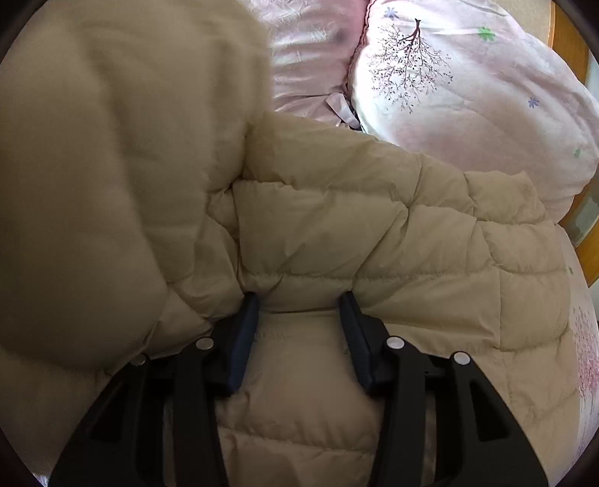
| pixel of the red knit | not in this picture |
| the surface at x=427, y=109 range from camera (mm) | 255 |
| the surface at x=176, y=341 range from camera (mm) | 76 |
| the pink pillows at x=470, y=109 depth (mm) | 220 |
